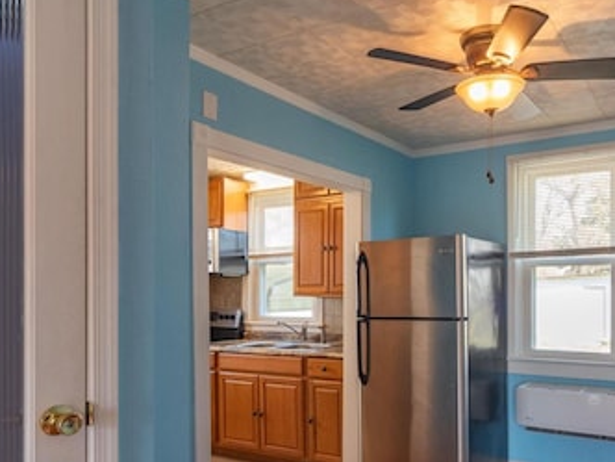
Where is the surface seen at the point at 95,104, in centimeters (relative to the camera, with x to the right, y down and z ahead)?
(-47, -28, 141)

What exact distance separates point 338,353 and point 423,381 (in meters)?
0.86

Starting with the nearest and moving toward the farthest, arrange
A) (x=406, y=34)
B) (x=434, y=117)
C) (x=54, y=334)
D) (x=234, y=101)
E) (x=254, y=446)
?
(x=54, y=334) → (x=406, y=34) → (x=234, y=101) → (x=434, y=117) → (x=254, y=446)

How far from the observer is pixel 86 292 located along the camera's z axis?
1350 millimetres

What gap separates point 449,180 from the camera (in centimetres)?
397

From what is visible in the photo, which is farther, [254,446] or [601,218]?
[254,446]

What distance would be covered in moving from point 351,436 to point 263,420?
2.77ft

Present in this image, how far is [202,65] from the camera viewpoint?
273cm

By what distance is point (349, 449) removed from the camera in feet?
11.3

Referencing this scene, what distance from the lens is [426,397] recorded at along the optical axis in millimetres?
3057

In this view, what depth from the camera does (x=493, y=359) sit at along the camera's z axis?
3.29 meters

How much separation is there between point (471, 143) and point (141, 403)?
3.08 meters

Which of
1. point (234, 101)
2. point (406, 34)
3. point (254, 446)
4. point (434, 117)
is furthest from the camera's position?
point (254, 446)

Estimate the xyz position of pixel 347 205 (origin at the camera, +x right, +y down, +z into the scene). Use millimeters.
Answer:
(295, -166, 3685)

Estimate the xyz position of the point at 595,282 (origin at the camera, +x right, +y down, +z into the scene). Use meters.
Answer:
(1.90, 0.33, 3.21)

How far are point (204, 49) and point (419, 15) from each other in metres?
1.04

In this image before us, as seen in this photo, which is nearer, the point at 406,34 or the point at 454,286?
the point at 406,34

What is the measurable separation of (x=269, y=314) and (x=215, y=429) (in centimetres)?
123

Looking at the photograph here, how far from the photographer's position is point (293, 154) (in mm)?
3134

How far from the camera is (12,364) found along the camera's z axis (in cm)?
124

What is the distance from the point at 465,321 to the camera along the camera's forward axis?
118 inches

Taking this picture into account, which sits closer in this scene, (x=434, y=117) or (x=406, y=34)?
(x=406, y=34)

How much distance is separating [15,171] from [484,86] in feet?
5.10
